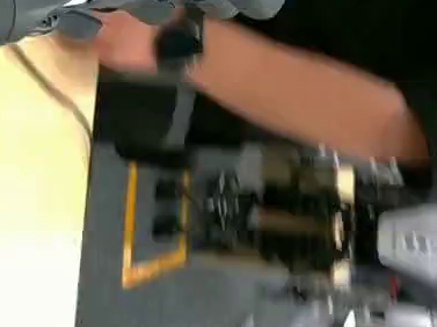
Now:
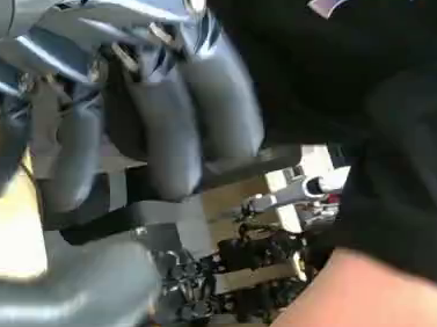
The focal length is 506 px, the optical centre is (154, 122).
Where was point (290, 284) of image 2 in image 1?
[324, 248]
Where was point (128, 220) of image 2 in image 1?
[183, 161]
